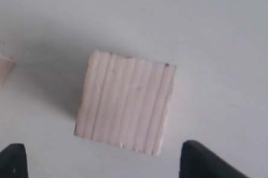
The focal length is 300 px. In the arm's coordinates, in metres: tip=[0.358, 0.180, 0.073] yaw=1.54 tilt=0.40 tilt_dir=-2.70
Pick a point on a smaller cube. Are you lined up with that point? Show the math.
Smaller cube: pixel (126, 101)
Spot straight below the gripper: (116, 144)
Gap right in the image ≈ 0.004 m
Gap up in the image ≈ 0.023 m
Image right, in the arm's axes = (cos(yaw), sin(yaw)) = (cos(1.54), sin(1.54)) = (0.031, 1.000)
Image up, in the arm's axes = (-sin(yaw), cos(yaw)) = (-1.000, 0.031)
Move = gap right * image right + gap up * image up = 0.004 * (0.031, 1.000) + 0.023 * (-1.000, 0.031) = (-0.023, 0.005) m
Goal = tip + move = (0.358, 0.180) + (-0.023, 0.005) = (0.335, 0.185) m
Distance to move = sqrt((-0.023)^2 + 0.005^2) = 0.024 m
Lined up (within 0.02 m)? 0.024 >= 0.02, so no
